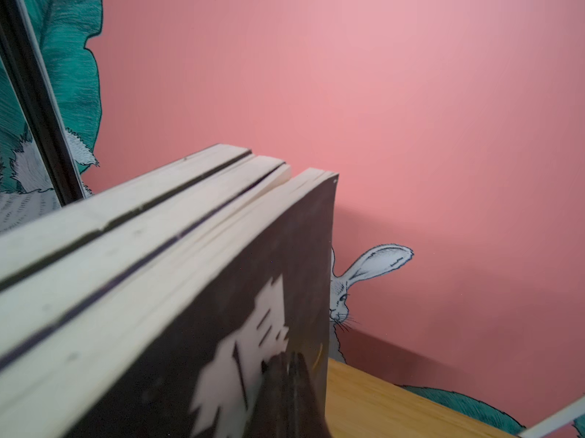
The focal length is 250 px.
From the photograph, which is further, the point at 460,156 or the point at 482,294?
the point at 482,294

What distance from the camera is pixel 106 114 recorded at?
1.281ft

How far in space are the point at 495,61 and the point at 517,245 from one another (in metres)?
0.19

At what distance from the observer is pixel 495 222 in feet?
0.94

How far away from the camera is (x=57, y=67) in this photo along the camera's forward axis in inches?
14.97

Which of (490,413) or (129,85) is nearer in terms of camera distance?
(129,85)

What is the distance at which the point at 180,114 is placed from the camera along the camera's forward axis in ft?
1.16

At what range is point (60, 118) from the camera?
0.42 m

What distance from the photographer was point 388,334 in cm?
40.1

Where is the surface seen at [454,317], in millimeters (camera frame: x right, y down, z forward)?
(227, 130, 351)

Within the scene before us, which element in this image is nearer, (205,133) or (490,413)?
(205,133)

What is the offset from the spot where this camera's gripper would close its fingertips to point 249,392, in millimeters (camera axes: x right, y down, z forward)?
(-10, 1, -13)

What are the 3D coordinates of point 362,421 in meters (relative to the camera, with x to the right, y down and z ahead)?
(0.062, 0.170, 0.218)

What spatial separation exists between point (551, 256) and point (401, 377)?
0.925ft

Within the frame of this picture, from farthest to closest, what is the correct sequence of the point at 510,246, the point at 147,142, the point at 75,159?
the point at 75,159 → the point at 147,142 → the point at 510,246

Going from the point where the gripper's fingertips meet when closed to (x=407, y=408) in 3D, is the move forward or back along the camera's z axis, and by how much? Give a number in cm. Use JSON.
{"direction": "forward", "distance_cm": 14.0}

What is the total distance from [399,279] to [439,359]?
152mm

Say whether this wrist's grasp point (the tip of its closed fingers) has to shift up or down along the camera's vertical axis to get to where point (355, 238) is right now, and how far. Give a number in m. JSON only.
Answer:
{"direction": "up", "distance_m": 0.027}

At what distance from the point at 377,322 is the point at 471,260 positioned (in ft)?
0.53

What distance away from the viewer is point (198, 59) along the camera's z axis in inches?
12.32

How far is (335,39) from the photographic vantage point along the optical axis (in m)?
0.26

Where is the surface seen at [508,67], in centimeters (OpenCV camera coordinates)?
(19.6, -12.9, 23.5)

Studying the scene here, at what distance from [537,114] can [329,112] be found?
195 millimetres

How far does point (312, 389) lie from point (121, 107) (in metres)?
0.46

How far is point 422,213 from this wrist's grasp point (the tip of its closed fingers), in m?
0.28

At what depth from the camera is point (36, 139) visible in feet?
1.35

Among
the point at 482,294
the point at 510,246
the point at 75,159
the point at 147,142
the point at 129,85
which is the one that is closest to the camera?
the point at 510,246
